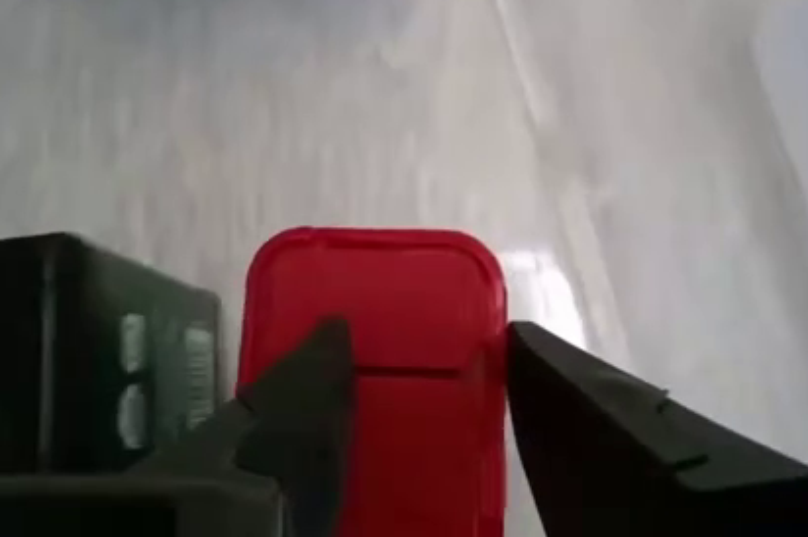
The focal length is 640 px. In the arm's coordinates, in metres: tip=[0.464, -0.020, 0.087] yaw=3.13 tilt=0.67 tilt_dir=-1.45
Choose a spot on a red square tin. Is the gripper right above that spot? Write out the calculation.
Red square tin: at (373, 369)
Spot straight below the gripper: (433, 345)
Error right in the image ≈ -0.011 m
Error up in the image ≈ -0.004 m
Image right, in the arm's axes = (cos(yaw), sin(yaw)) = (cos(3.13), sin(3.13)) = (-1.000, 0.012)
Image up, in the arm's axes = (-sin(yaw), cos(yaw)) = (-0.012, -1.000)
Move = error right * image right + error up * image up = -0.011 * (-1.000, 0.012) + (-0.004) * (-0.012, -1.000) = (0.011, 0.004) m
Target = tip + move = (0.464, -0.020) + (0.011, 0.004) = (0.475, -0.016) m
Length of the move = sqrt(0.011^2 + 0.004^2) = 0.012 m
Lined up (within 0.02 m)? 0.012 < 0.02, so yes
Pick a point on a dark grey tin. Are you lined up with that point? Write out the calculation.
Dark grey tin: at (57, 351)
Spot straight below the gripper: (433, 345)
Error right in the image ≈ -0.069 m
Error up in the image ≈ -0.001 m
Image right, in the arm's axes = (cos(yaw), sin(yaw)) = (cos(3.13), sin(3.13)) = (-1.000, 0.012)
Image up, in the arm's axes = (-sin(yaw), cos(yaw)) = (-0.012, -1.000)
Move = error right * image right + error up * image up = -0.069 * (-1.000, 0.012) + (-0.001) * (-0.012, -1.000) = (0.069, 0.000) m
Target = tip + move = (0.464, -0.020) + (0.069, 0.000) = (0.533, -0.020) m
Length of the move = sqrt(0.069^2 + 0.000^2) = 0.069 m
Lined up (within 0.02 m)? 0.069 >= 0.02, so no
